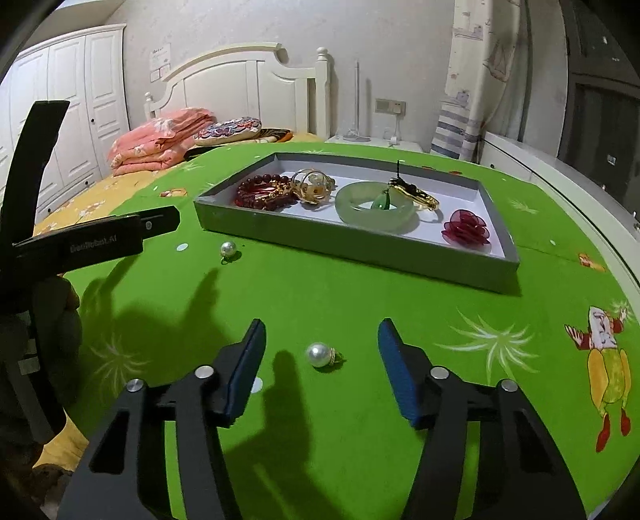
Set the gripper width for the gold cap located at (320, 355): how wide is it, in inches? 0.6 in
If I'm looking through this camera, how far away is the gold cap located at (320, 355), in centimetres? 12.0 cm
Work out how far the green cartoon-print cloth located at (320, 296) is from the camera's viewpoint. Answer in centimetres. 16.5 cm
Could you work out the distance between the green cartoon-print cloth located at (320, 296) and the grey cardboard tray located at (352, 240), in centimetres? 4.7 cm
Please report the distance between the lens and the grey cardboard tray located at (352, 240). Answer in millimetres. 178 mm
